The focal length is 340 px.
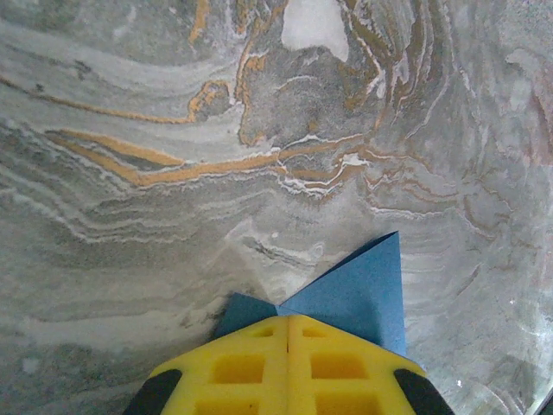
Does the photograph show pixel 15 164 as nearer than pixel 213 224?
Yes

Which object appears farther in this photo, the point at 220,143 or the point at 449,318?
the point at 449,318

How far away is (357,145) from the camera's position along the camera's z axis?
9.6cm

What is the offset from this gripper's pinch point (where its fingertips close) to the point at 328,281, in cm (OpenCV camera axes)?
(1.3, -1.3, 0.8)

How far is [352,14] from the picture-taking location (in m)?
0.084

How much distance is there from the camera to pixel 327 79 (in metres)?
0.084

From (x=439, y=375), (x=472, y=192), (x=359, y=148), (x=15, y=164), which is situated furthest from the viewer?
(x=439, y=375)

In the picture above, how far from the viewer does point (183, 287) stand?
0.072m

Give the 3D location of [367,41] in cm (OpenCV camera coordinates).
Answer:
(2.3, -4.4, 9.0)

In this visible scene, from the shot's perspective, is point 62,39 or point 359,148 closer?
point 62,39

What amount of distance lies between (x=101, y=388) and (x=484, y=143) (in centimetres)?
16.1

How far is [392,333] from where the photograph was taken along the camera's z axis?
13.0cm

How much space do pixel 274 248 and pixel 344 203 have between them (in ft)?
0.086

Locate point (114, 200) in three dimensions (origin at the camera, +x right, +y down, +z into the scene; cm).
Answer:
(-3.0, -0.1, 6.0)

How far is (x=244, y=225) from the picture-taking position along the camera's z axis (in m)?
0.078

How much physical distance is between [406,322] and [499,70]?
112 mm

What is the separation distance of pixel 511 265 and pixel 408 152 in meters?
0.146

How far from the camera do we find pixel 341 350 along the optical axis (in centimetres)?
7.1

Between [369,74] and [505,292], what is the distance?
189mm

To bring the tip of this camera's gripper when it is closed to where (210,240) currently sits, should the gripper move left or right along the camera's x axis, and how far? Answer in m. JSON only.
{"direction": "left", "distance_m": 0.017}

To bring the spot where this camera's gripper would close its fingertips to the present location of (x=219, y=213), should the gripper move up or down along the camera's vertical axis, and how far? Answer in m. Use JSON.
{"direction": "up", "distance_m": 0.034}

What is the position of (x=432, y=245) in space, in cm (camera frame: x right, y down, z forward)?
(6.2, 1.5, 13.7)

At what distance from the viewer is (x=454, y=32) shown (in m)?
0.114

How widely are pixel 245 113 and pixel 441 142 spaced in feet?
0.276

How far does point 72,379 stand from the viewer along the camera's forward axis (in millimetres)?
62

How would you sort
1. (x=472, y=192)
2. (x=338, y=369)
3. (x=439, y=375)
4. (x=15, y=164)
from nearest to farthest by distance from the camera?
(x=15, y=164)
(x=338, y=369)
(x=472, y=192)
(x=439, y=375)

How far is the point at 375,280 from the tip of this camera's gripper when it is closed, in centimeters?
3.9
